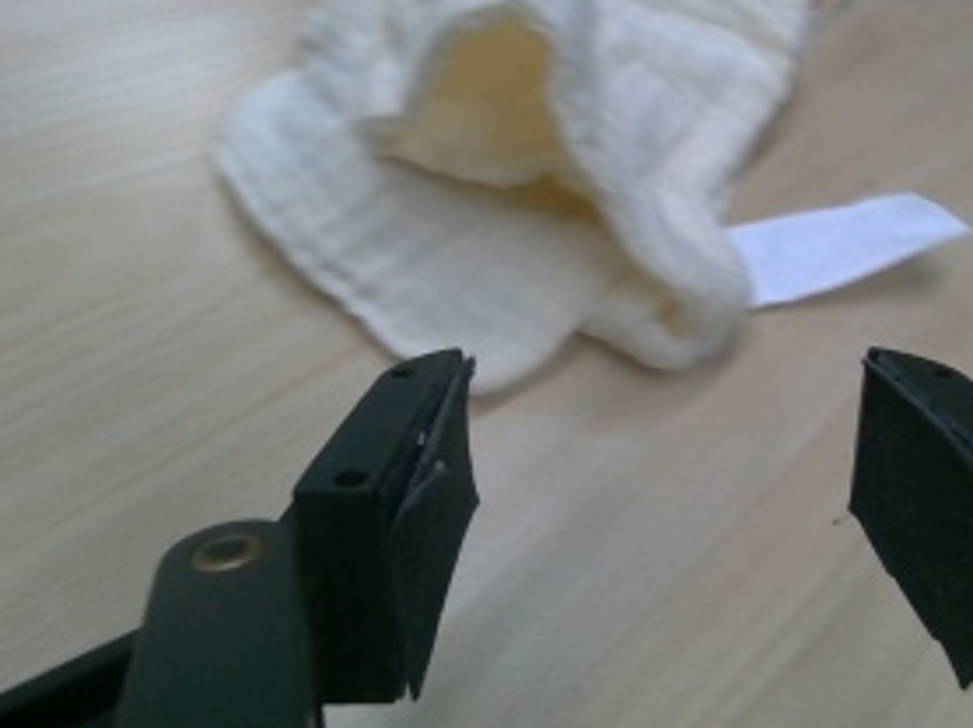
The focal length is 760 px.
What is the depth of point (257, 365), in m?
0.157
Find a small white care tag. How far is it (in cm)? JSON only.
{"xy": [817, 250], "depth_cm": 20.8}
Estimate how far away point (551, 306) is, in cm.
18.1
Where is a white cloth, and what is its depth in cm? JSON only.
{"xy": [484, 159], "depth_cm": 19.6}
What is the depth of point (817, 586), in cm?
15.4
